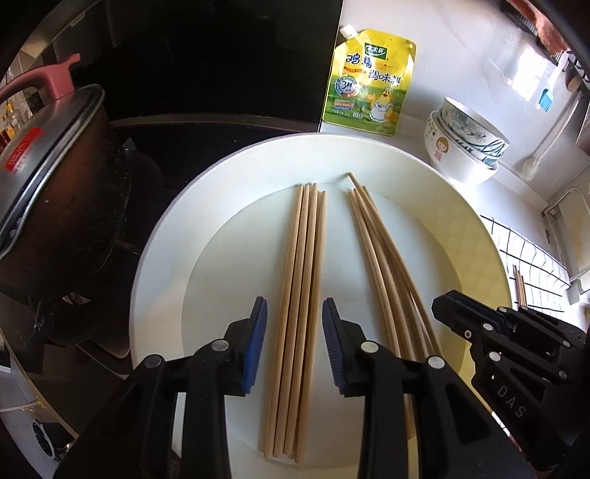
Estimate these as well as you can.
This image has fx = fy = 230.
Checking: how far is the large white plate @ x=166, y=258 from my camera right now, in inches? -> 5.3
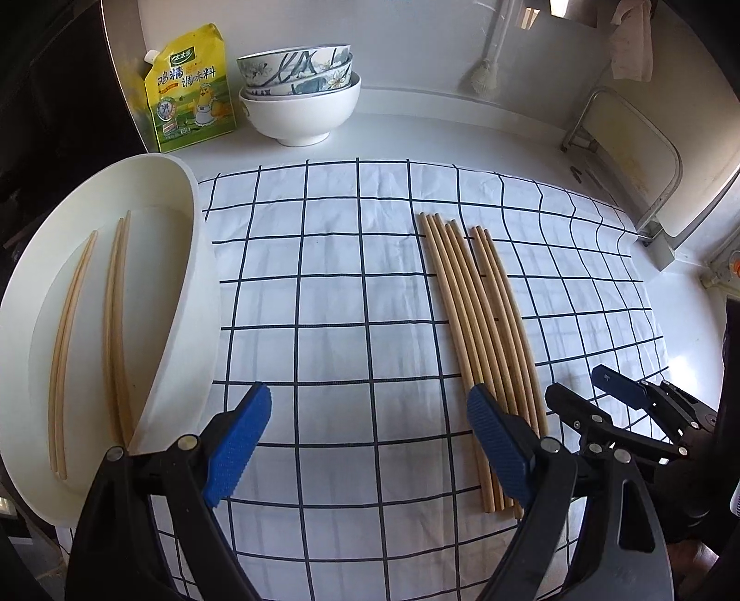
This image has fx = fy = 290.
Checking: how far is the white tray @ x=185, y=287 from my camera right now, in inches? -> 4.1
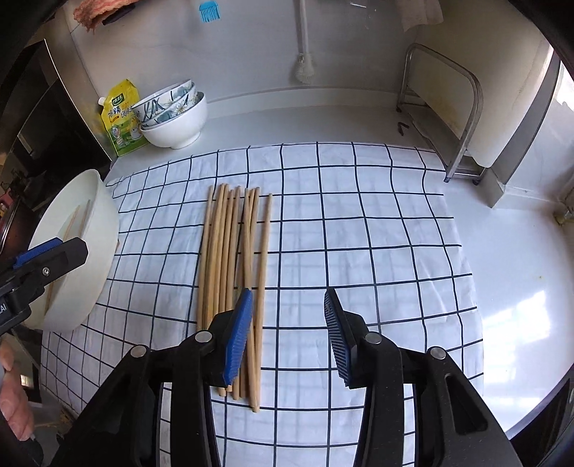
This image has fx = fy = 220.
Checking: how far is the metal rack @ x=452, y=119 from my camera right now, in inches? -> 8.2
